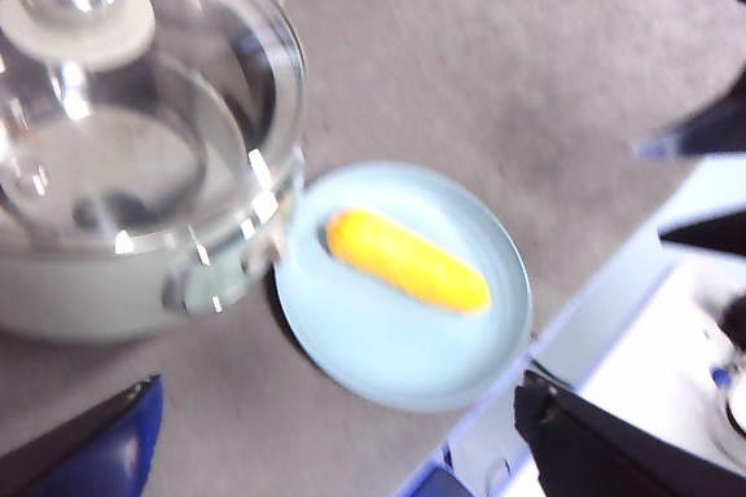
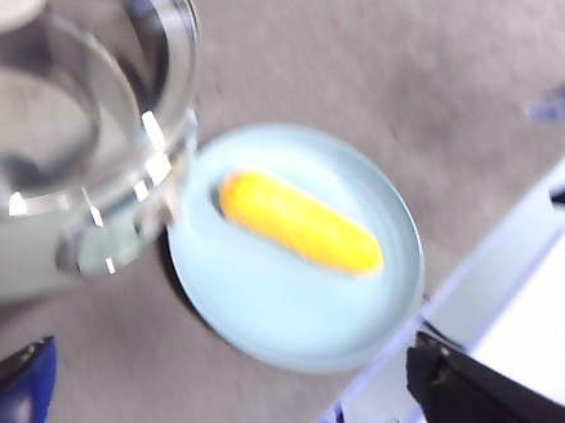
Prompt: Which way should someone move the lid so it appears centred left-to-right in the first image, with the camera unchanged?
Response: right

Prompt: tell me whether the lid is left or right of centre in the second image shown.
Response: left

